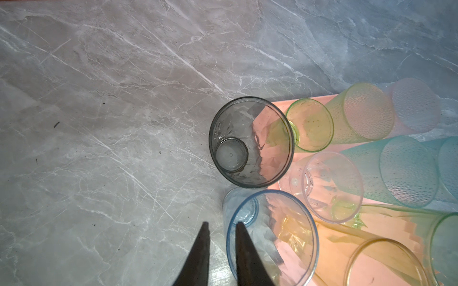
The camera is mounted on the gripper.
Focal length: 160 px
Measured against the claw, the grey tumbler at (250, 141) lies right.
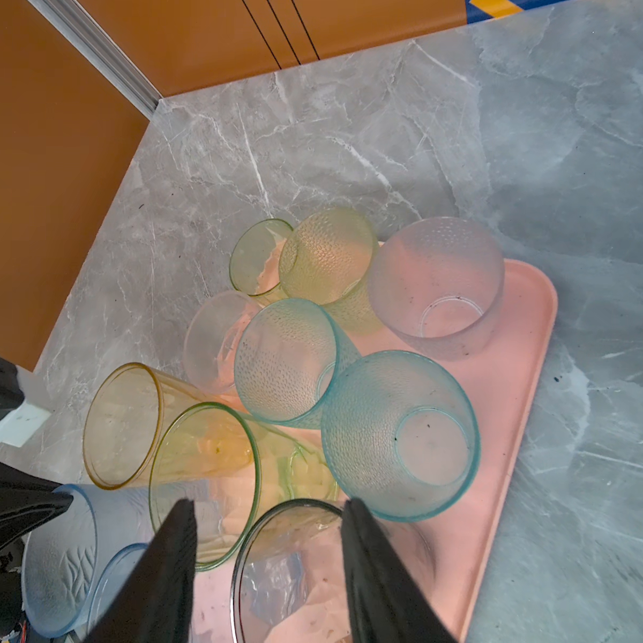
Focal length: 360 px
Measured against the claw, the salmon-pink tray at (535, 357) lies right.
